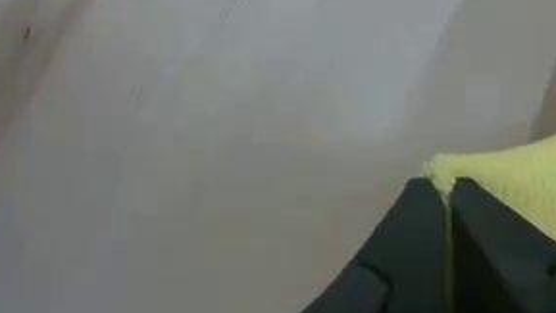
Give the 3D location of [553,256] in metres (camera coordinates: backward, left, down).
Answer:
(-0.072, -0.033, 0.012)

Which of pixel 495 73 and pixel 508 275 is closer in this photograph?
pixel 508 275

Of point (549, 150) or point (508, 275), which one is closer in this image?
point (508, 275)

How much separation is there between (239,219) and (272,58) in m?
0.037

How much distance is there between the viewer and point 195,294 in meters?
0.138

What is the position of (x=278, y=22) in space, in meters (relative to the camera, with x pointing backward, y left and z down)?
(-0.144, 0.000, -0.031)

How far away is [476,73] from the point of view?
144 millimetres

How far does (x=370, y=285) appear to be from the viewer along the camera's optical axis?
0.223ft

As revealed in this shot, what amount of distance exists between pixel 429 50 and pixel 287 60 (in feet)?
0.111

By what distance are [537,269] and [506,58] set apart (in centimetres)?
8.8

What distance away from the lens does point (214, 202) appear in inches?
5.51

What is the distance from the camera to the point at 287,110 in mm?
142

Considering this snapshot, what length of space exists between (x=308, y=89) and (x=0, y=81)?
65 mm

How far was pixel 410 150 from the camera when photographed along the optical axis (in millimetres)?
142

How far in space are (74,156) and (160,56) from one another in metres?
0.028

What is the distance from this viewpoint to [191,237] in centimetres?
13.9

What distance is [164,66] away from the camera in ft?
0.466

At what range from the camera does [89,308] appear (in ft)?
0.451

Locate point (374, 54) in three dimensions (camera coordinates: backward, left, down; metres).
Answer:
(-0.144, -0.023, -0.024)

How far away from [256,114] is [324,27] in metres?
0.026
